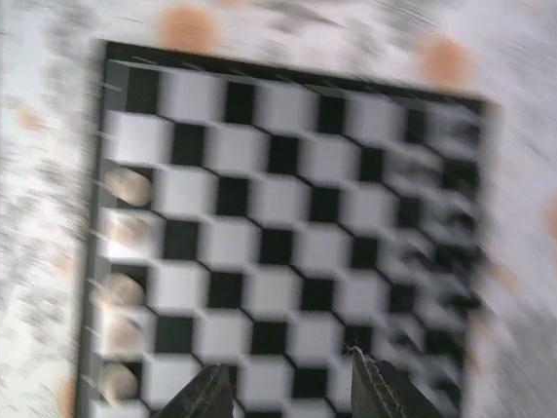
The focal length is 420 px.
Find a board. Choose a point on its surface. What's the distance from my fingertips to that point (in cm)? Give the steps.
Where the fingertips would meet: pixel (301, 386), depth ≈ 9.5 cm
Board: pixel (298, 257), depth ≈ 29.1 cm
Forward = object depth - fingertip depth = 29.1 - 9.5 = 19.6 cm
Right of the fingertips ≈ 0.2 cm
Down from the fingertips ≈ -2.0 cm
Straight-line distance = sqrt(forward^2 + right^2 + down^2) = sqrt(19.6^2 + 0.2^2 + (-2.0)^2) = 19.7 cm
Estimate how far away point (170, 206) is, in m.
0.274
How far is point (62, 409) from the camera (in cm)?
28.2
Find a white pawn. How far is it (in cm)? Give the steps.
Pixel: (129, 185)
Opposite edges: (107, 175), (150, 196)
Apparent size = sqrt((150 - 107)^2 + (196 - 175)^2) = 48 px
Physical size ≈ 3.0 cm
Distance = focal length * physical size / apparent size = 420 * 3.0 / 48 = 26.2 cm
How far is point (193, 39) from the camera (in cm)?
28.9
